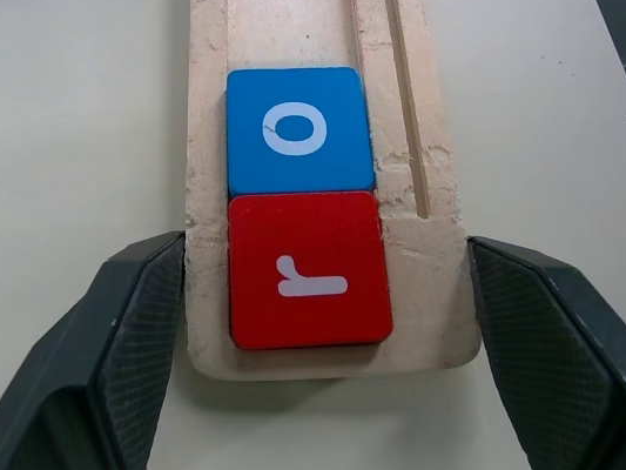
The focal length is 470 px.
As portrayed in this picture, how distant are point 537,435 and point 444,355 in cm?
2.4

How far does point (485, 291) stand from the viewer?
0.317 feet

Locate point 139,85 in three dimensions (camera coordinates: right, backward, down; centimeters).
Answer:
(-5.0, -12.8, -4.3)

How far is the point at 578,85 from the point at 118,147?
0.139m

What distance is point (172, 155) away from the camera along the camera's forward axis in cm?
12.0

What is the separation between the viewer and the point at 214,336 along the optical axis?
9.2 cm

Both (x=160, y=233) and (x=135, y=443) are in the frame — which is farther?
(x=160, y=233)

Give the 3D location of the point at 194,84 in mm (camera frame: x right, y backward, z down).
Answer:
(-29, -110, -37)

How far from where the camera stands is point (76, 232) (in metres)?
0.109

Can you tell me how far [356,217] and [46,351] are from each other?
0.197 ft

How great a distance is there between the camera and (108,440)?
0.062m

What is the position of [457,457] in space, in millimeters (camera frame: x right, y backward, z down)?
(30, -99, 47)

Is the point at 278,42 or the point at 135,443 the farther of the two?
the point at 278,42

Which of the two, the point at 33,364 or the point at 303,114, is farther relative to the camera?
the point at 303,114

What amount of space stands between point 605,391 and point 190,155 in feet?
0.286

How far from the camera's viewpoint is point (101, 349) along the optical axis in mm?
61

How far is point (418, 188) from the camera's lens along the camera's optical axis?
0.104 m

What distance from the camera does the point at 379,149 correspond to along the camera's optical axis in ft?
0.348

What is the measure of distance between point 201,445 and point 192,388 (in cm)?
1.2

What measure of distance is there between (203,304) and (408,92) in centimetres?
6.9

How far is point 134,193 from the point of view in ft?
0.376
